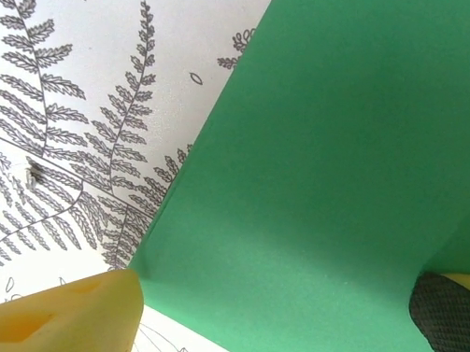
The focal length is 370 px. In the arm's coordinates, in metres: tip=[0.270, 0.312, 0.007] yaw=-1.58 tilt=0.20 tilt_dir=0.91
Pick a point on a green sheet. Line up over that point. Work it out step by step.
Green sheet: pixel (391, 134)
Going straight down, the gripper lands at: (290, 280)
Error right in the image ≈ 0.023 m
Error up in the image ≈ 0.040 m
Image right, in the arm's axes = (cos(yaw), sin(yaw)) = (cos(-1.58), sin(-1.58)) = (-0.009, -1.000)
Image up, in the arm's axes = (-sin(yaw), cos(yaw)) = (1.000, -0.009)
Move = error right * image right + error up * image up = 0.023 * (-0.009, -1.000) + 0.040 * (1.000, -0.009) = (0.040, -0.023) m
New position = tip + move = (0.270, 0.312) + (0.040, -0.023) = (0.310, 0.289) m
Distance to move = sqrt(0.040^2 + (-0.023)^2) = 0.046 m
Lined up already (within 0.02 m)? 0.046 >= 0.02, so no
